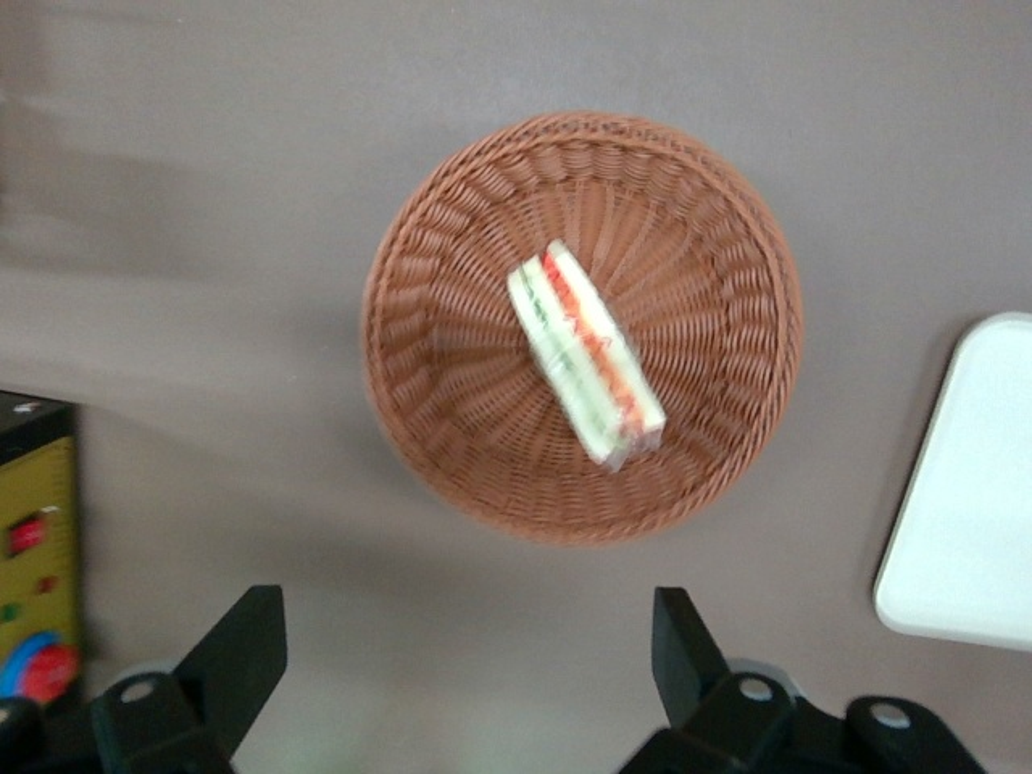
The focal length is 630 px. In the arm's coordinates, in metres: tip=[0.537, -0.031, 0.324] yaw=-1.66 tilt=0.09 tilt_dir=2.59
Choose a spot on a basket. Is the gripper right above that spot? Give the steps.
Basket: pixel (437, 403)
Where the gripper would land: (518, 363)
Offset right in the image ≈ -0.061 m
Offset up in the image ≈ -0.030 m
Image right, in the arm's axes = (cos(yaw), sin(yaw)) = (cos(-1.66), sin(-1.66)) = (-0.089, -0.996)
Image up, in the arm's axes = (-sin(yaw), cos(yaw)) = (0.996, -0.089)
Move = offset right × image right + offset up × image up = -0.061 × (-0.089, -0.996) + (-0.030) × (0.996, -0.089) = (-0.024, 0.063) m
Target = tip + move = (0.537, -0.031) + (-0.024, 0.063) = (0.513, 0.032) m
Length of the move = √((-0.024)² + 0.063²) = 0.067 m
Lined up (within 0.02 m)? 0.067 ≥ 0.02, so no
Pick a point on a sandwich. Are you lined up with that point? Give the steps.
Sandwich: pixel (587, 352)
Where the gripper would land: (518, 363)
Offset right in the image ≈ 0.045 m
Offset up in the image ≈ 0.023 m
Image right, in the arm's axes = (cos(yaw), sin(yaw)) = (cos(-1.66), sin(-1.66)) = (-0.089, -0.996)
Image up, in the arm's axes = (-sin(yaw), cos(yaw)) = (0.996, -0.089)
Move = offset right × image right + offset up × image up = 0.045 × (-0.089, -0.996) + 0.023 × (0.996, -0.089) = (0.019, -0.047) m
Target = tip + move = (0.537, -0.031) + (0.019, -0.047) = (0.556, -0.078) m
Length of the move = √(0.019² + (-0.047)²) = 0.051 m
Lined up (within 0.02 m)? 0.051 ≥ 0.02, so no
